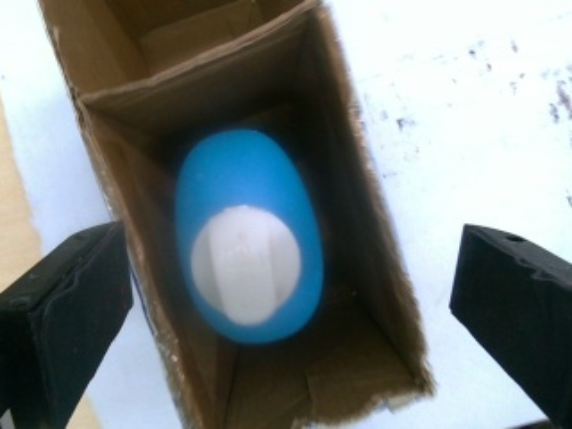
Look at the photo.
Prompt: How far do you reckon the brown box walls near column 356, row 179 is from the surface at column 378, row 84, in meters?
Response: The distance is about 0.179m.

Prompt: Compare the depth of the surface at column 40, row 369 and the bottle near column 249, row 238; which is closer to the camera?
Response: The surface at column 40, row 369 is nearer.

Prompt: Determine the distance from the surface at column 33, row 319 to the bottle near column 249, row 238. Measure in meters.
Response: Roughly 0.061m.

Prompt: How far off is the brown box walls near column 356, row 179 from whoever took this picture, in meters?
Response: About 0.159m from the camera.

Prompt: Now find how far the surface at column 378, row 311 is from the surface at column 571, row 176. Measure in meters.
Response: It's about 0.222m.

Prompt: the surface at column 378, row 311 vs the surface at column 378, row 84, which is further away
Response: the surface at column 378, row 84

Prompt: What's the camera's distance to the surface at column 33, row 165, in meters?
Response: Roughly 0.302m.

